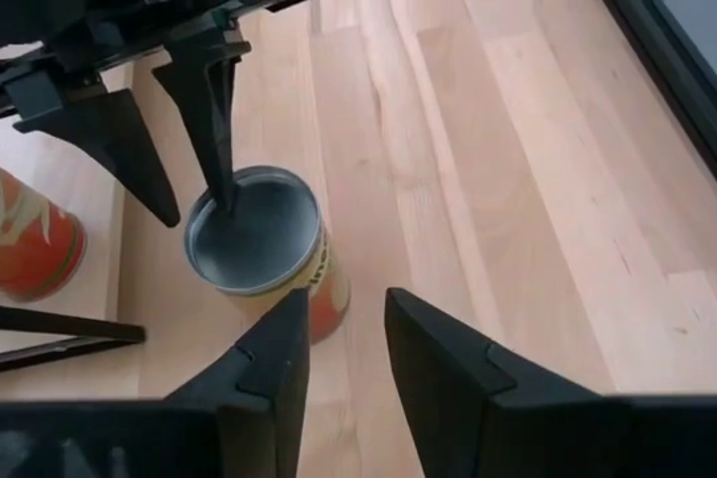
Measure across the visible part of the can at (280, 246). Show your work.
Physical size: about 5.9 cm
Edges: (234, 303), (316, 204)
Size in the image = sqrt((316 - 234)^2 + (303 - 204)^2) = 129 px
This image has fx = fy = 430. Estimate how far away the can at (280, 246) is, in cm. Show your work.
Depth = focal length * physical size / size in the image = 430 * 5.9 / 129 = 19.7 cm
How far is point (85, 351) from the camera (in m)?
0.296
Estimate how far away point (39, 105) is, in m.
0.171
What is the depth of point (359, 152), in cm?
32.8
